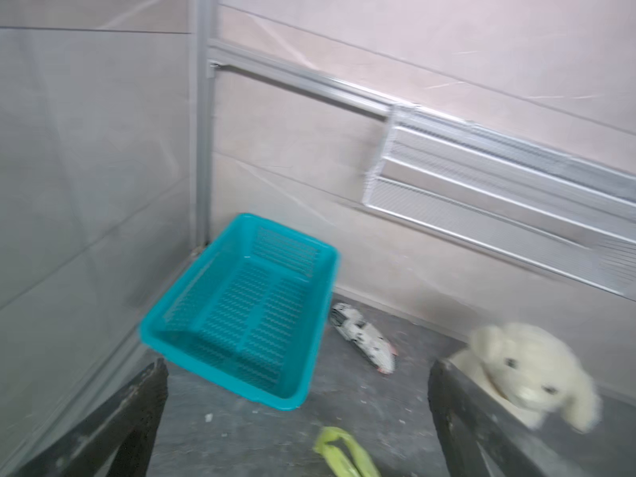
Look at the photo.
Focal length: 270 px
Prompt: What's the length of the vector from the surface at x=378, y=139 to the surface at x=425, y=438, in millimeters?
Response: 505 millimeters

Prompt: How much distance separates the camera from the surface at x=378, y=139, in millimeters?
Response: 511 millimeters

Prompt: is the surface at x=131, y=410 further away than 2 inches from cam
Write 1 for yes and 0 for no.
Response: 1

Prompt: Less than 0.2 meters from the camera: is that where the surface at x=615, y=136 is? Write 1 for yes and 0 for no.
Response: 0

